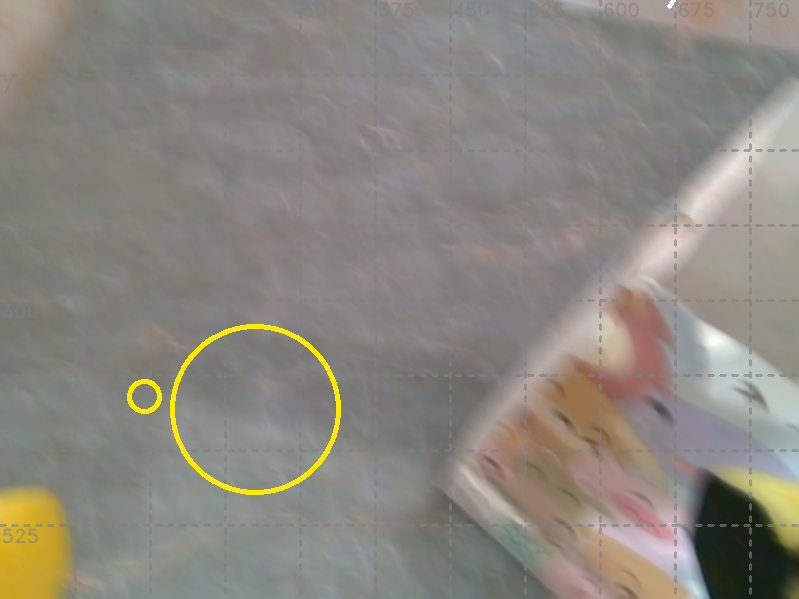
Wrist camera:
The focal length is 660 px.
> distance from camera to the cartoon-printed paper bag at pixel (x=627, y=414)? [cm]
20.7cm
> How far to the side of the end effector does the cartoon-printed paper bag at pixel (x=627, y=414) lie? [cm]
right 7.9cm
